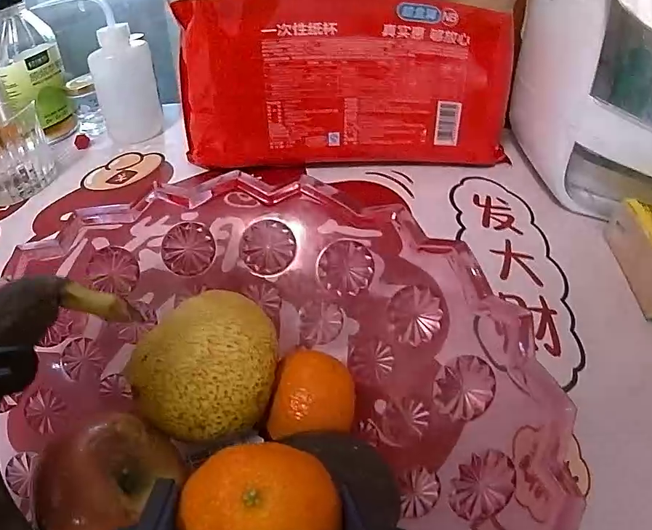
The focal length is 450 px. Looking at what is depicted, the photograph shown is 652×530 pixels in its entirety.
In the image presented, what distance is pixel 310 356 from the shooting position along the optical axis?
0.181 m

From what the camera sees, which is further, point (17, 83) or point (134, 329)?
point (17, 83)

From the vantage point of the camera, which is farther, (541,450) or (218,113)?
(218,113)

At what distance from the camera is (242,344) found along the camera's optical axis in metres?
0.158

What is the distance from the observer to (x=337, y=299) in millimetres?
227

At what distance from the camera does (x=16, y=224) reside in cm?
32.6

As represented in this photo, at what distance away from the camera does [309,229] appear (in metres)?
0.231

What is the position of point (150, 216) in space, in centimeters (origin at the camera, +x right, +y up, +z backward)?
(-9.2, 2.9, -22.7)

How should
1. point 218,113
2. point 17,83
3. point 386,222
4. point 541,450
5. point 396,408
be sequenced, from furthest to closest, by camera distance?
point 17,83, point 218,113, point 386,222, point 396,408, point 541,450

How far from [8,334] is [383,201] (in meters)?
0.281

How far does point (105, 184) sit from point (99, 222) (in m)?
0.177

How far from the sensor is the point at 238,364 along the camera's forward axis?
15.5 cm

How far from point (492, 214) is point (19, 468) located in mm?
368

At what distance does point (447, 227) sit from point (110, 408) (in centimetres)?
26.4

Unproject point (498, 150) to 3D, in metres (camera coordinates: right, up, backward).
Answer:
(0.169, 0.119, -0.407)

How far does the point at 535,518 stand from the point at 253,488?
97 millimetres

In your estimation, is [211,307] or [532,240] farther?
[532,240]

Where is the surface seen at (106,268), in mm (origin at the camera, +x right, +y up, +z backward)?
(-115, 2, -216)

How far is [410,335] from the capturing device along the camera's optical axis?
20.5 centimetres

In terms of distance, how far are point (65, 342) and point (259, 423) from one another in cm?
11.4

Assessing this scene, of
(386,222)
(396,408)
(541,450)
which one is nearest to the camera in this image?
(541,450)

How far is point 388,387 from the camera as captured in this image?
0.657ft

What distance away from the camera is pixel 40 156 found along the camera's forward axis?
354 millimetres
